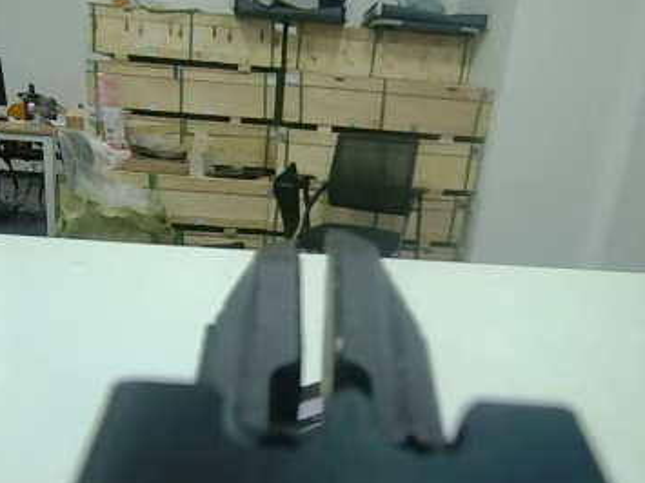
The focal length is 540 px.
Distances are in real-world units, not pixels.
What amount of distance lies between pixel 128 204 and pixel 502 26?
195.6 cm

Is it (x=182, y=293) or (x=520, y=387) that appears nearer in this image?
(x=520, y=387)

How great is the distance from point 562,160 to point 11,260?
261.4cm

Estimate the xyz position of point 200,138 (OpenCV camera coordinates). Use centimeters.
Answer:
(-66.9, -55.9, 299.7)

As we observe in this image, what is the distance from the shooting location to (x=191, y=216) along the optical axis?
2807 millimetres

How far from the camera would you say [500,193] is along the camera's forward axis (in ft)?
9.029

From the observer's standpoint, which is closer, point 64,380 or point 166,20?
point 64,380

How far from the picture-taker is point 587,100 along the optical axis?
261.1 cm

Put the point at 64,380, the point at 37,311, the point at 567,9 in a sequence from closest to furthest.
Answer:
the point at 64,380 → the point at 37,311 → the point at 567,9

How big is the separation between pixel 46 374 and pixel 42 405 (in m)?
0.042

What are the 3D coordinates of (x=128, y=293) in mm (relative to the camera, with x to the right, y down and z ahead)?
(-188, 50, 512)

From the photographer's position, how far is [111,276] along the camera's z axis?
1.824 ft

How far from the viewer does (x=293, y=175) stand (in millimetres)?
2788

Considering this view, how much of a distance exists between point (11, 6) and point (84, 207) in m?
2.643

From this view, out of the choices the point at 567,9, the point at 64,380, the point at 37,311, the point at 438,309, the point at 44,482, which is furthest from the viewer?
the point at 567,9

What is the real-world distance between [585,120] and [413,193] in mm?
868

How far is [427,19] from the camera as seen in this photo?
2931 mm

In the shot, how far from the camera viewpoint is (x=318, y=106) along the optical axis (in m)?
2.926

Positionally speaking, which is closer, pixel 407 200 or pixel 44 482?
pixel 44 482

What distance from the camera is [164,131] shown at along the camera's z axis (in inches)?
117.67

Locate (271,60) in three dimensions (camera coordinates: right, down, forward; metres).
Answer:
(-0.277, -0.973, 3.005)

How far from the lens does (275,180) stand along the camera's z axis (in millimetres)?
2764

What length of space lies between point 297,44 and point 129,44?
908 millimetres
